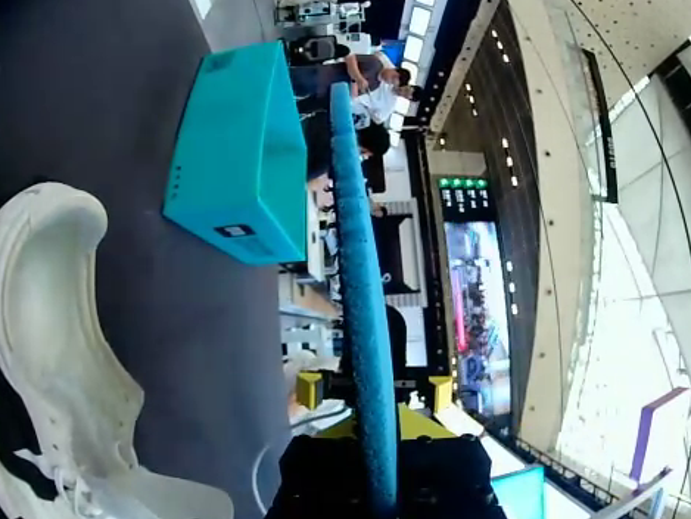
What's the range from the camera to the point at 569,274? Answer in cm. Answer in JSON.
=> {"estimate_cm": 442.7}
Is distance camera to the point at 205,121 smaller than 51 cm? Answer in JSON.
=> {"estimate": true}
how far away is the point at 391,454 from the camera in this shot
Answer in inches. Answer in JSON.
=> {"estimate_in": 2.4}
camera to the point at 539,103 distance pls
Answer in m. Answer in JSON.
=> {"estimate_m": 4.402}
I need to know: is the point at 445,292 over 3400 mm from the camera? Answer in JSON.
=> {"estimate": true}
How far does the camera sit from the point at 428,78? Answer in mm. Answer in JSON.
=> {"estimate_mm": 6543}
